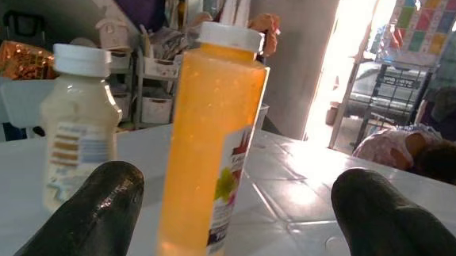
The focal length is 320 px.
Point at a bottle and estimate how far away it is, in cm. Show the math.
Location: (210, 146)
Edge pixels: (171, 143), (245, 158)
Apparent span = sqrt((245 - 171)^2 + (158 - 143)^2) = 76 px
Physical span ≈ 4.8 cm
Distance = focal length * physical span / apparent span = 320 * 4.8 / 76 = 20.2 cm
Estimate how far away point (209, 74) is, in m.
0.181
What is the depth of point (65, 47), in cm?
22.5
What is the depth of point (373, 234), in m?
0.080
